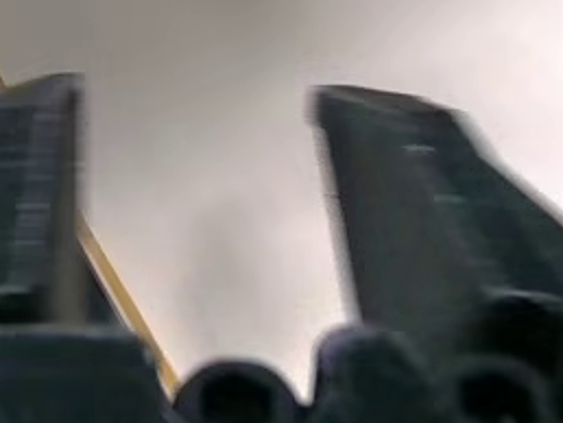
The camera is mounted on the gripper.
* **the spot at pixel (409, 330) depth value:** 8.2 cm
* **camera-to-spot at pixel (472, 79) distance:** 17.1 cm
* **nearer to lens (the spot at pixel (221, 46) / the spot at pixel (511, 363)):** The spot at pixel (511, 363)
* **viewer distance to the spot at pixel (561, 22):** 17.6 cm
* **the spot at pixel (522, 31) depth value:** 17.4 cm
